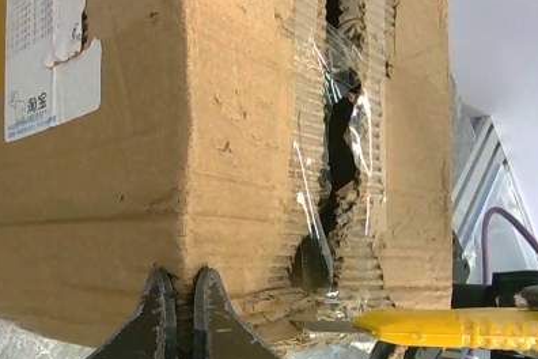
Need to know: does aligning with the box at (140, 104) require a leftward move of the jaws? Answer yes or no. yes
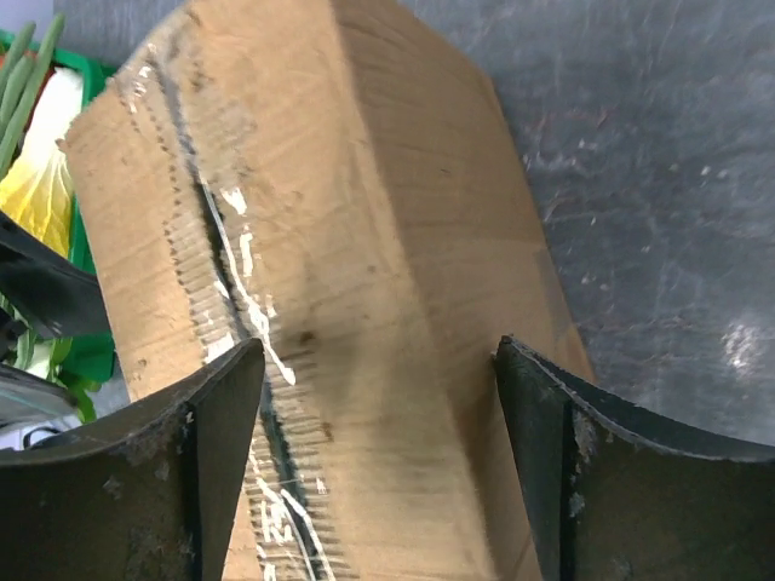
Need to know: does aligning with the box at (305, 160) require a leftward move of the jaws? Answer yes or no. yes
